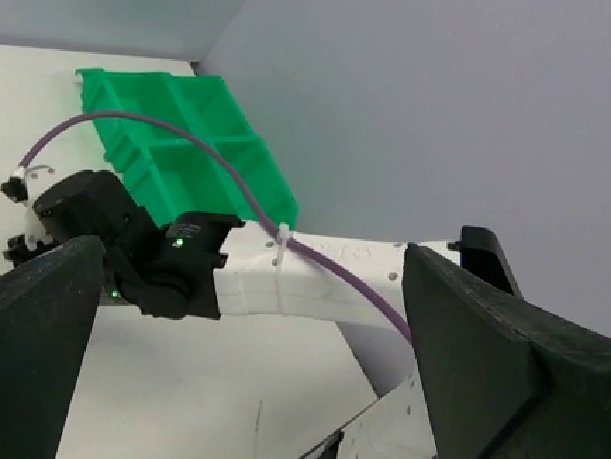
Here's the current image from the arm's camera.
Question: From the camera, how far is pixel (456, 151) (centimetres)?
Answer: 78.9cm

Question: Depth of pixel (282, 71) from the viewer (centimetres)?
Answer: 95.6cm

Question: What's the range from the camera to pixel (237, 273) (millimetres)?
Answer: 416mm

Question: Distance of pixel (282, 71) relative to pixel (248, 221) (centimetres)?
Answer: 57.3cm

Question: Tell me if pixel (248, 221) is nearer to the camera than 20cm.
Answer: no

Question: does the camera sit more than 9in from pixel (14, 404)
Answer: no

